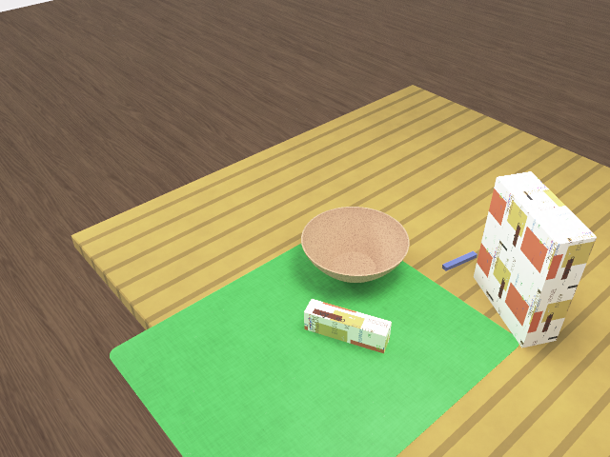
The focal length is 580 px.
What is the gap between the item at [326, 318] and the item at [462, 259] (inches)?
6.5
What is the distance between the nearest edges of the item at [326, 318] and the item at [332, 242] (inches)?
1.7
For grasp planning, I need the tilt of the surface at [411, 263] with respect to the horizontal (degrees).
2
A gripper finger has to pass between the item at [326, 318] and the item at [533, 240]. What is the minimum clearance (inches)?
6.4
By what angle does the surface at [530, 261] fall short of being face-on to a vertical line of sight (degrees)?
90
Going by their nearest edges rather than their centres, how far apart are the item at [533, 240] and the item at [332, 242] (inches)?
3.9
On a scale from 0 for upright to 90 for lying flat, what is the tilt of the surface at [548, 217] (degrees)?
90
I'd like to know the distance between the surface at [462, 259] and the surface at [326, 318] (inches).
10.2
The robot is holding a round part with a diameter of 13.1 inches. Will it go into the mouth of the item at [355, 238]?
no
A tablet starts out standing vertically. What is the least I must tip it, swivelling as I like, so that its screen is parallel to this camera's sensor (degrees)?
39
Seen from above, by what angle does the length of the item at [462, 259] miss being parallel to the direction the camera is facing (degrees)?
61
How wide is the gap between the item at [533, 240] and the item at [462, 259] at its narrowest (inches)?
1.2
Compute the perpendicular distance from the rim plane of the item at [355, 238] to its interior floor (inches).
2.1
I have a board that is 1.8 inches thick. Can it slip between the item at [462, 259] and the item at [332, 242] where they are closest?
yes
